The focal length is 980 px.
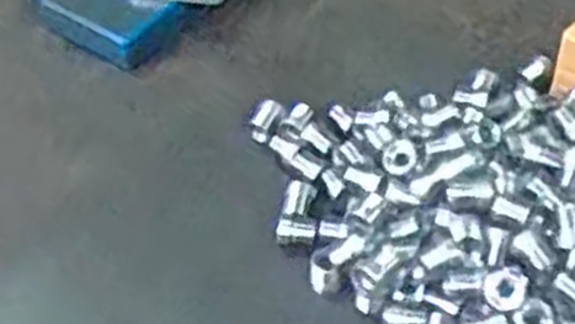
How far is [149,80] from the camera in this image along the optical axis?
0.707 meters

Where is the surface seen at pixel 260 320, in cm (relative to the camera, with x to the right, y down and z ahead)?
(-1.6, 9.3, 57.4)

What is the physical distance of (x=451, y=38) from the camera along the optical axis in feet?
2.464

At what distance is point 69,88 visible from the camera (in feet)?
2.321

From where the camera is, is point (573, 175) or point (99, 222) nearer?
point (573, 175)

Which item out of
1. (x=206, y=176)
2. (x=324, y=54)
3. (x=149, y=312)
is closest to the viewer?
(x=149, y=312)

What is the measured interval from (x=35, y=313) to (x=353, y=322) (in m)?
0.191

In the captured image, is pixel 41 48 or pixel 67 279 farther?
pixel 41 48

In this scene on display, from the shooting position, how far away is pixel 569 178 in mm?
557

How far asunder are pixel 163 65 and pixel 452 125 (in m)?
0.223

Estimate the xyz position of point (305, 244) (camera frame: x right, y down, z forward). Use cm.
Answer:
(1.1, 5.0, 59.1)

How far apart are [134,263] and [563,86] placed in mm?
314

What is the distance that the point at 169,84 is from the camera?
0.706m

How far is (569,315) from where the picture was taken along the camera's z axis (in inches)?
20.29

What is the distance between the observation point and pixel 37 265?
0.614m

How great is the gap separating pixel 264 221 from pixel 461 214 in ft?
0.415

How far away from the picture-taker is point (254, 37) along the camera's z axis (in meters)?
0.734

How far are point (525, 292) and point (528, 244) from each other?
1.08 inches

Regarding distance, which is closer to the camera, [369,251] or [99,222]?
[369,251]

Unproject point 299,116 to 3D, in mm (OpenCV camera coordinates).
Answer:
(8, -31, 666)

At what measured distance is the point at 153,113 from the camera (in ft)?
2.255

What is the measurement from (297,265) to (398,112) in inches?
4.77

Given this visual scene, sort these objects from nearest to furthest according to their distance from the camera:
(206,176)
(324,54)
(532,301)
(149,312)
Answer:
(532,301) → (149,312) → (206,176) → (324,54)
